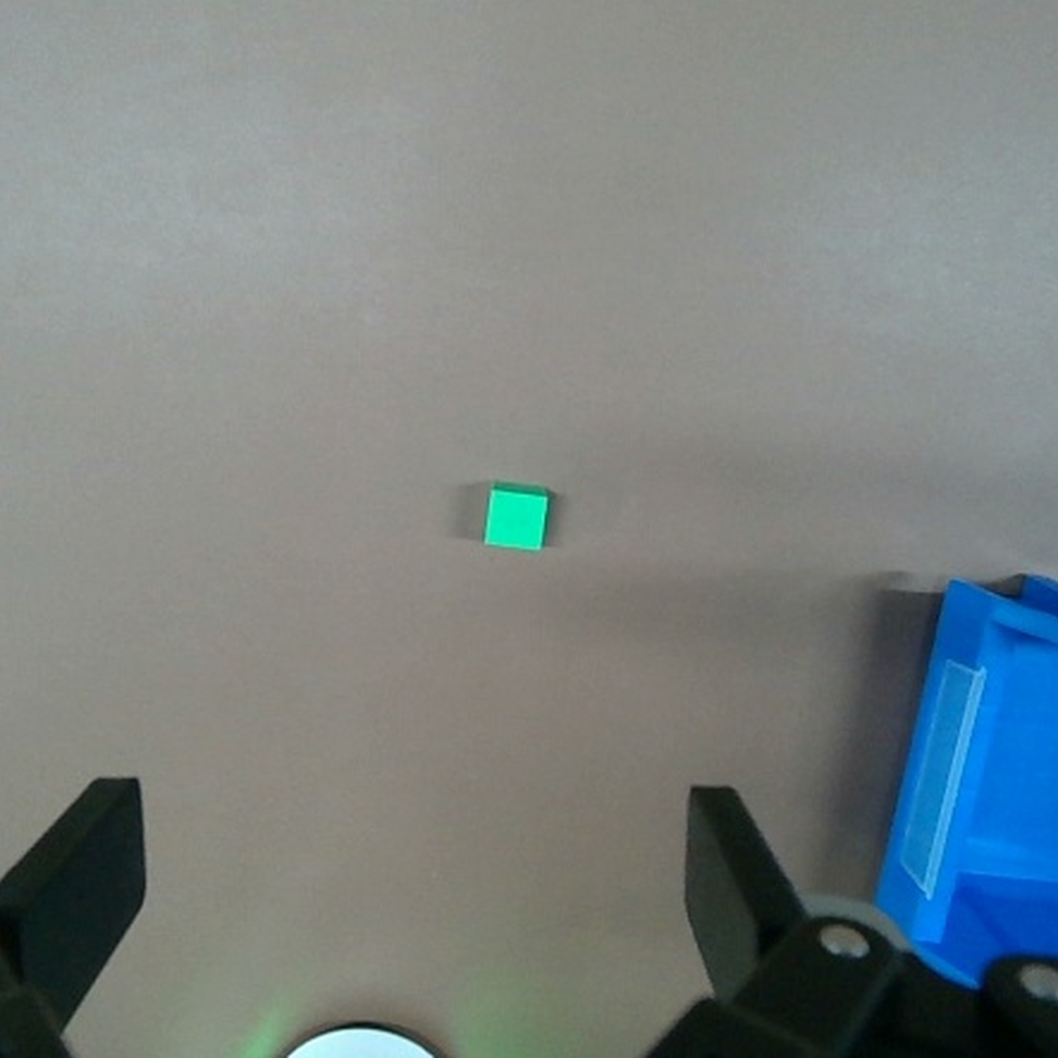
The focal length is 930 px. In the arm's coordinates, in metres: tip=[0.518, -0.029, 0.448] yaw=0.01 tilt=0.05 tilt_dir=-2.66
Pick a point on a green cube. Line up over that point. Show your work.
Green cube: pixel (517, 519)
Spot straight below the gripper: (488, 520)
Gap right in the picture ≈ 0.018 m
Gap up in the picture ≈ 0.000 m
Picture right, in the arm's axes = (cos(yaw), sin(yaw)) = (cos(0.01), sin(0.01)) = (1.000, 0.010)
Picture up, in the arm's axes = (-sin(yaw), cos(yaw)) = (-0.010, 1.000)
Move = gap right · picture right + gap up · picture up = 0.018 · (1.000, 0.010) + 0.000 · (-0.010, 1.000) = (0.018, 0.000) m
New position = tip + move = (0.518, -0.029) + (0.018, 0.000) = (0.536, -0.029) m
Distance to move = √(0.018² + 0.000²) = 0.018 m
Already lined up (within 0.02 m)? 0.018 < 0.02, so yes
